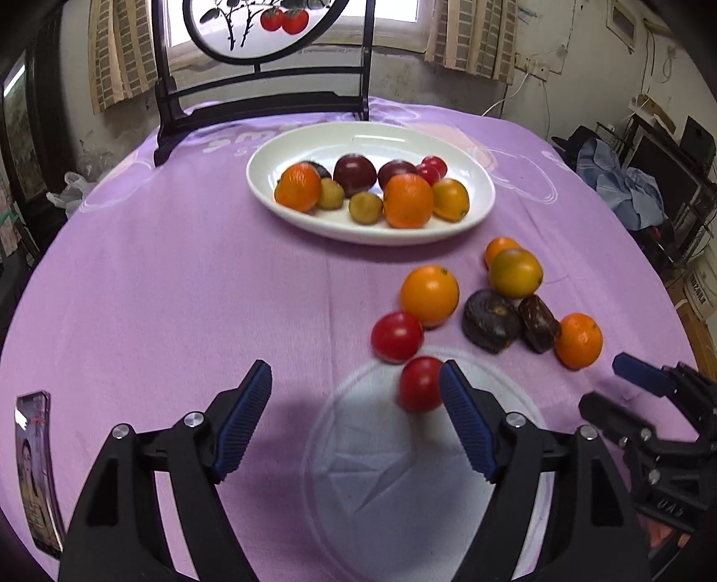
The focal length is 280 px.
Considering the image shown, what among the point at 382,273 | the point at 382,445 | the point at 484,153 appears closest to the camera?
the point at 382,445

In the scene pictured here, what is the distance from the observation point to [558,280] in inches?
8.42

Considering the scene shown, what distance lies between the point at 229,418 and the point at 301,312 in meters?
0.110

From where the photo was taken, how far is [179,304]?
17.7 cm

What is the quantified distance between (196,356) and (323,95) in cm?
41.6

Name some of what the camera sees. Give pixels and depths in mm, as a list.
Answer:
- oval white plate [479,178]: 262 mm

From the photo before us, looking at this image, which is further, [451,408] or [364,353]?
[364,353]

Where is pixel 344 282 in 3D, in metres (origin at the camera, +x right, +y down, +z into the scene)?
(-0.007, -0.009, 0.197)

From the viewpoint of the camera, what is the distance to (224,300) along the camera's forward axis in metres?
0.182

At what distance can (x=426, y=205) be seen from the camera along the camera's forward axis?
0.201 meters

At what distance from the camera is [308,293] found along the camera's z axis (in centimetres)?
19.0

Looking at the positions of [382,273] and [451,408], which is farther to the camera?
[382,273]

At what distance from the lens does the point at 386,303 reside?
18.8 centimetres

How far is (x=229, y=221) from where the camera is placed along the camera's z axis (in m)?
0.233

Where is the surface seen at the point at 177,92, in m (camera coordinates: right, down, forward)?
(-0.296, -0.340, 0.294)

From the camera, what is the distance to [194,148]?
345 millimetres

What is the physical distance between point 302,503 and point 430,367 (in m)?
0.100

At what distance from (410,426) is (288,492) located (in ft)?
0.251
